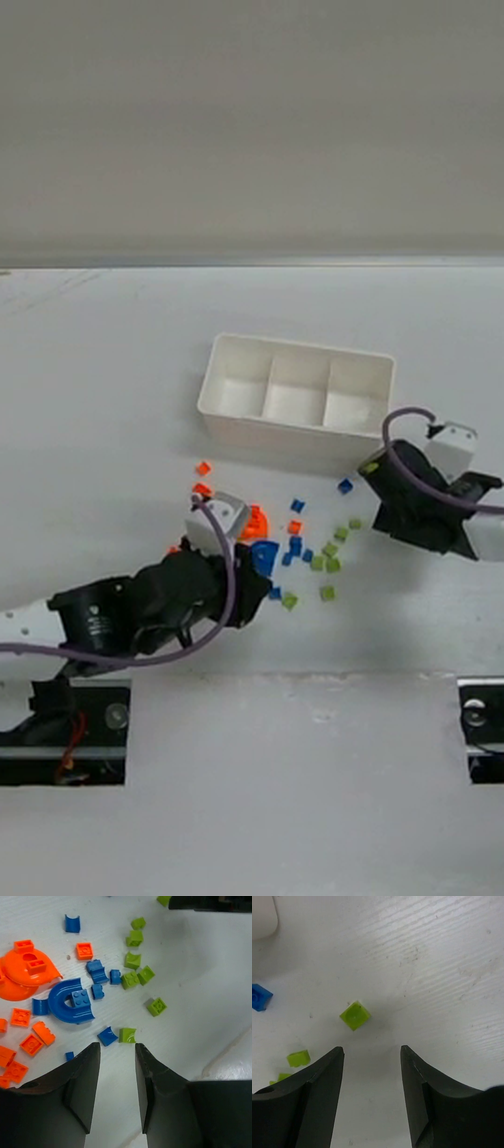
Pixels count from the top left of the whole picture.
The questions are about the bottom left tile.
the legos at pixel (78,999) width (real) ... 1.6 centimeters
